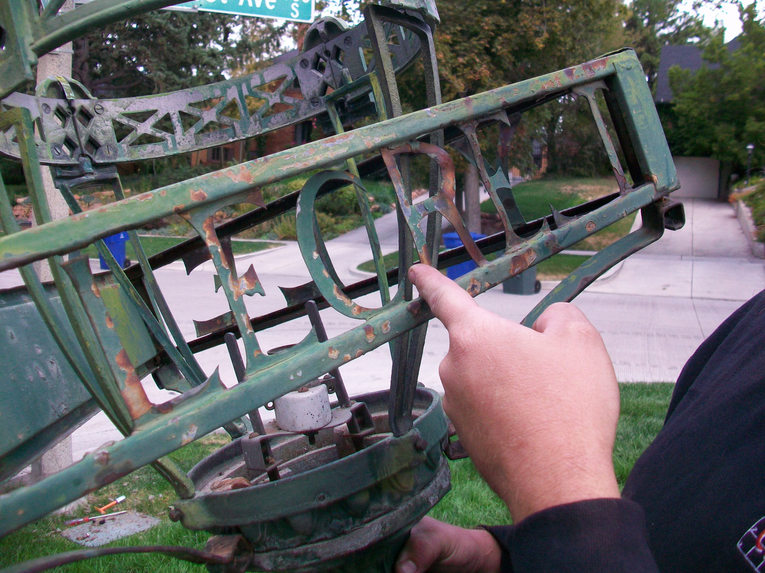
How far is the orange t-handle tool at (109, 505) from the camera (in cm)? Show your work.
Opposite edges: (98, 511), (126, 498)
Real size parallel to the image plane ≈ 16.7 cm
Size in the image = √((126 − 98)² + (511 − 498)²) = 31 px
Focal length ≈ 710 px
Depth = focal length × real size ÷ size in the image = 710 × 16.7 ÷ 31 = 382.5 cm
